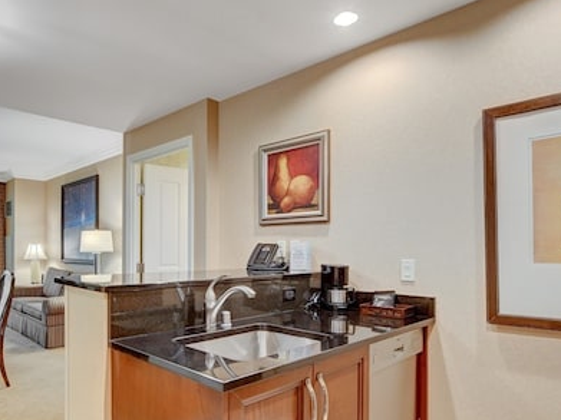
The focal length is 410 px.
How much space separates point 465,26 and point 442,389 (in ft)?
5.87

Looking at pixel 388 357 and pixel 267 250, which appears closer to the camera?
pixel 388 357

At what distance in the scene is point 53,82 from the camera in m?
2.71

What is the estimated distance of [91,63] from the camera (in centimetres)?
251

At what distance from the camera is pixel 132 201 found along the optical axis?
3.78m

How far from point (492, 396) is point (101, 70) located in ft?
9.40

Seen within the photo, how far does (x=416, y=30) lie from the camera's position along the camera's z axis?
2381 mm

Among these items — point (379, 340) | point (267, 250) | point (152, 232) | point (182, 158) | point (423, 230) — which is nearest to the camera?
point (379, 340)

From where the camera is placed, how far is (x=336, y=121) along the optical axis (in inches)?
104

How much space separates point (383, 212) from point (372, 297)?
477 millimetres

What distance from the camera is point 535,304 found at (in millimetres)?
1933

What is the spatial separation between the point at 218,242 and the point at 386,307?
1472 mm

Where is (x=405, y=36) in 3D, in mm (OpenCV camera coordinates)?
(638, -913, 2416)

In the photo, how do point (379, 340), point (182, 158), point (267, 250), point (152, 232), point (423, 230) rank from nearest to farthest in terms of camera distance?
point (379, 340)
point (423, 230)
point (267, 250)
point (152, 232)
point (182, 158)

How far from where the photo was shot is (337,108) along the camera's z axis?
2635mm

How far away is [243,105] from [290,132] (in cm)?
53

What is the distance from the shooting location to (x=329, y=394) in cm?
146

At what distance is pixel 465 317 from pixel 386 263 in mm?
462

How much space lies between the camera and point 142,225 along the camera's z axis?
12.4ft

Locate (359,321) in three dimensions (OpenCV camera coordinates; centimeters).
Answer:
(37, 55, 204)

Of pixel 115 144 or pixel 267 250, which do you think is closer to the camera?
pixel 267 250

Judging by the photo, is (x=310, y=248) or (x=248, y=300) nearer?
(x=248, y=300)

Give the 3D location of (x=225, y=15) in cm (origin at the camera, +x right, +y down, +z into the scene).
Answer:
(-29, -98, 214)
